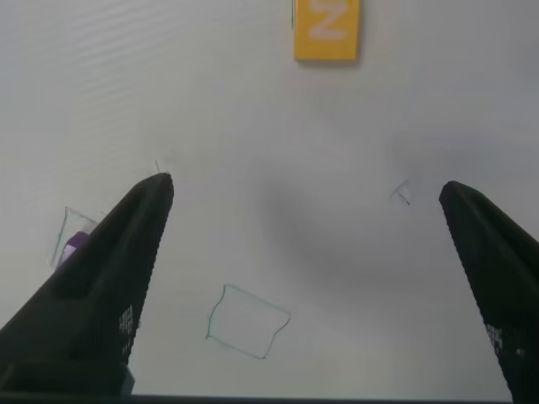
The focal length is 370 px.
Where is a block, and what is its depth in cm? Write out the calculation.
Position in the image: (327, 24)
Edge pixels: (294, 30), (358, 30)
Apparent size = 358 − 294 = 64 px
Physical size ≈ 3.0 cm
Depth = focal length × physical size / apparent size = 370 × 3.0 / 64 = 17.3 cm
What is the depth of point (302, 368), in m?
0.268
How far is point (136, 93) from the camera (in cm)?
19.7
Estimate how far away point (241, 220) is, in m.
0.224
